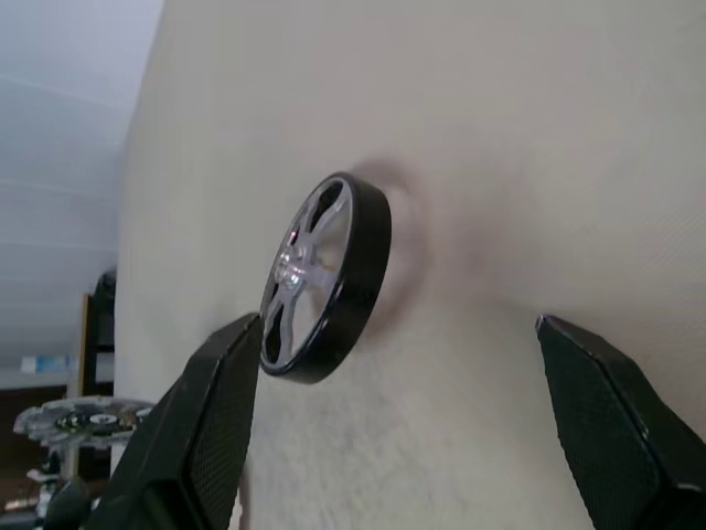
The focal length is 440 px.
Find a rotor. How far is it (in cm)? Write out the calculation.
Location: (325, 275)
Endpoints: (292, 379), (359, 178)
Size in pixels = sqrt((359 - 292)**2 + (379 - 178)**2) = 212 px
Physical size ~ 6.6 cm
Distance = focal length * physical size / size in pixels = 440 * 6.6 / 212 = 13.7 cm
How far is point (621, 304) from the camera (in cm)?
9.3
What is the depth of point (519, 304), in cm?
10.9
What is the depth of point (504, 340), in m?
0.11
